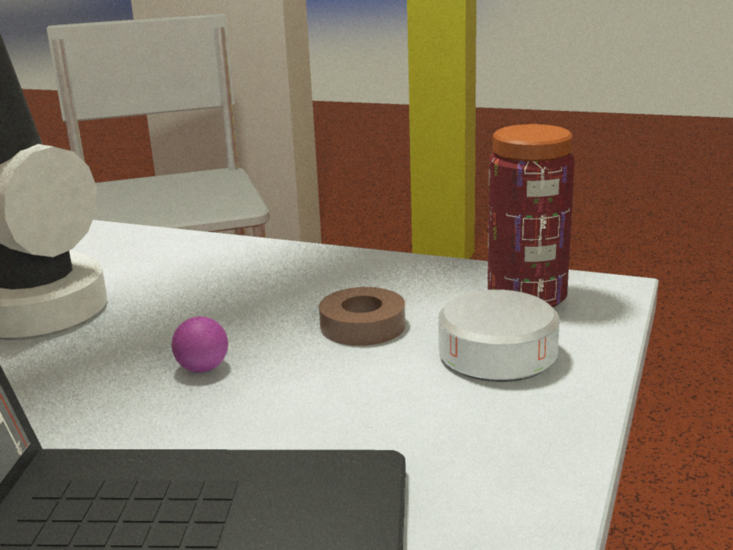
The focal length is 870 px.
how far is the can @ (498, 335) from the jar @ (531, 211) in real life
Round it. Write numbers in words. Twelve centimetres
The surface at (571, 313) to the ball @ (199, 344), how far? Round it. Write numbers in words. Twenty-nine centimetres
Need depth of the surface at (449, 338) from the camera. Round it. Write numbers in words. Sixty centimetres
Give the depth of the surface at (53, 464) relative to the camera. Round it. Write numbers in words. Fifty-one centimetres
